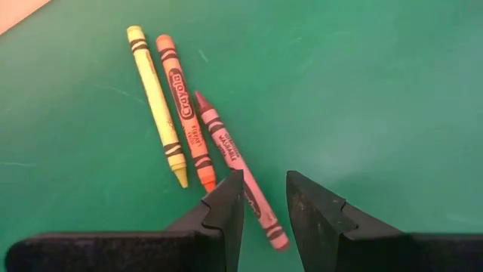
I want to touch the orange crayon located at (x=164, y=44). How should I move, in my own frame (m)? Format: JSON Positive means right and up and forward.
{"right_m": -0.053, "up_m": 0.058, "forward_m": 0.044}
